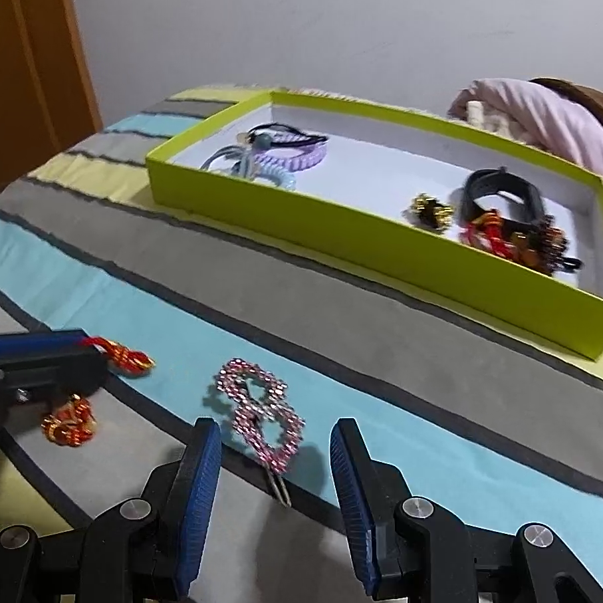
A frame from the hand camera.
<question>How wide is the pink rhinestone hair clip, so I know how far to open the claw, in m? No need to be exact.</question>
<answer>Close to 0.02m.</answer>
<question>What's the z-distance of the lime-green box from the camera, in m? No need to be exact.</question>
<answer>0.18m.</answer>
